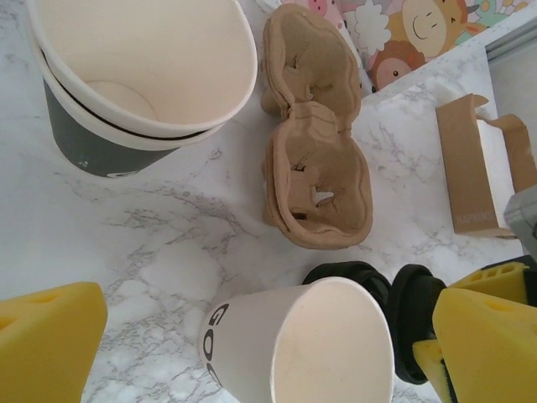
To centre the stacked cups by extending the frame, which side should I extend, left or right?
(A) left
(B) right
(A)
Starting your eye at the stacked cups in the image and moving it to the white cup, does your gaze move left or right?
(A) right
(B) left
(A)
